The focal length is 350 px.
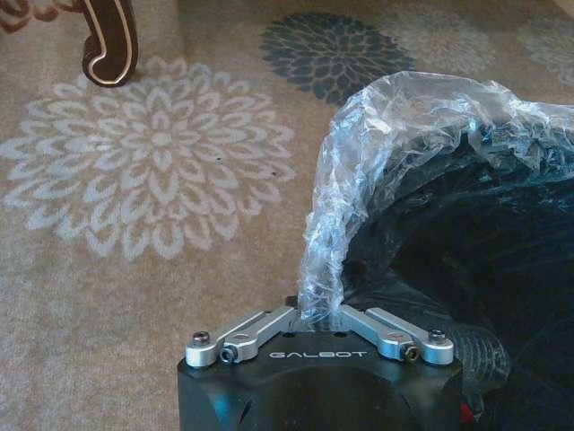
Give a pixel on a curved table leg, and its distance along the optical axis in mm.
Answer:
(109,40), 570 mm

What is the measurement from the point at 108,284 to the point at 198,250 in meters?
0.118

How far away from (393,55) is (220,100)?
1.542 ft

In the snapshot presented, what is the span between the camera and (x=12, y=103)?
0.573m

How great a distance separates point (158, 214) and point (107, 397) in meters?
0.240

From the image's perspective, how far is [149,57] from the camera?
69.7cm

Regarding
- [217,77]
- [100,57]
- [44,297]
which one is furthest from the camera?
[217,77]

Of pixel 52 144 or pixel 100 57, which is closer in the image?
pixel 52 144

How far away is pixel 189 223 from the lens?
0.510 metres

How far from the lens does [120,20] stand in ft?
1.803

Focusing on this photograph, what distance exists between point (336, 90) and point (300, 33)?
21.0cm

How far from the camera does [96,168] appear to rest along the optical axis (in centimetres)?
53.4

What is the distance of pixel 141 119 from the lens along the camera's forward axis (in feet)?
1.980

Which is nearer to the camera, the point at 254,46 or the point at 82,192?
the point at 82,192

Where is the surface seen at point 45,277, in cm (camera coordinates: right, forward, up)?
(-30.1, 43.3, -7.1)

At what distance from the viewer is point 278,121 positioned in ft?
2.168

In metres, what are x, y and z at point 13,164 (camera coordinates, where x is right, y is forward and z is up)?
(-0.402, 0.512, 0.081)

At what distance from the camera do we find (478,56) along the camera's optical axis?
0.935 metres
